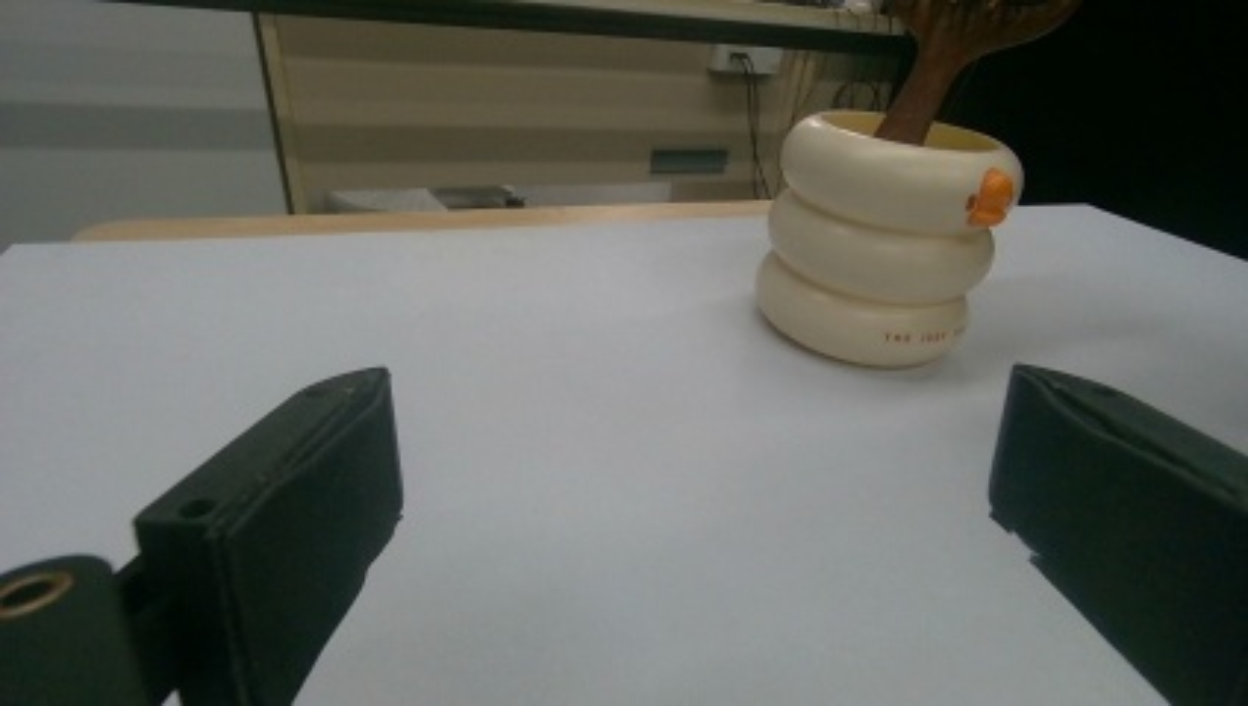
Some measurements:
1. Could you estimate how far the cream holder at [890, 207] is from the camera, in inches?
Roughly 10.1 inches.
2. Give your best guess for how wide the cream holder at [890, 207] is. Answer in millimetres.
97 millimetres wide.
